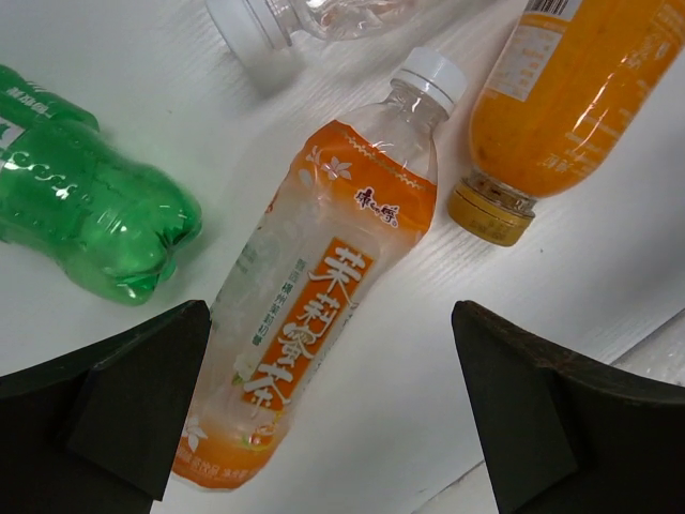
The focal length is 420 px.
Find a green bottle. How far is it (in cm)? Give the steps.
Position in the image: (91, 203)
Edges: (40, 252), (104, 140)
Apparent size = sqrt((104 - 40)^2 + (252 - 140)^2) = 129 px
Physical size ≈ 5.3 cm
Depth = focal length * physical size / apparent size = 420 * 5.3 / 129 = 17.3 cm
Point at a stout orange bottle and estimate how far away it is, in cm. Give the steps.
Position in the image: (567, 96)
Edges: (496, 60), (616, 143)
Apparent size = sqrt((616 - 496)^2 + (143 - 60)^2) = 146 px
Physical size ≈ 6.0 cm
Depth = focal length * physical size / apparent size = 420 * 6.0 / 146 = 17.3 cm
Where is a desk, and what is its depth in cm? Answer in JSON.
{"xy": [407, 428], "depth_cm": 26.4}
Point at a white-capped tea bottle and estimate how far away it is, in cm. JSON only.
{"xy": [321, 278], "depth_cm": 17.4}
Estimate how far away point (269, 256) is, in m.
0.178
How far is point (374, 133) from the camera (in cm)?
16.9
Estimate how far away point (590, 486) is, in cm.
7.0
